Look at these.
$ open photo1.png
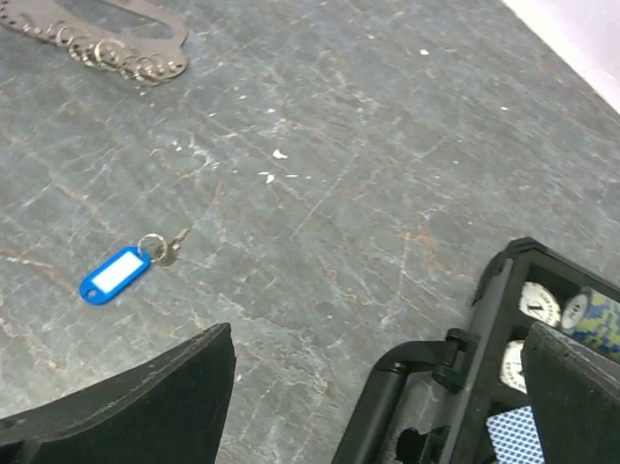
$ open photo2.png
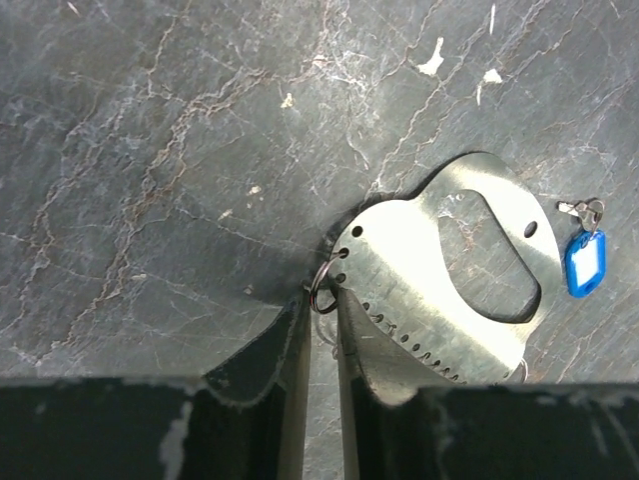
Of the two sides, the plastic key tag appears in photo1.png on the left.
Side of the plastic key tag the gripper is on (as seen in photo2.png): left
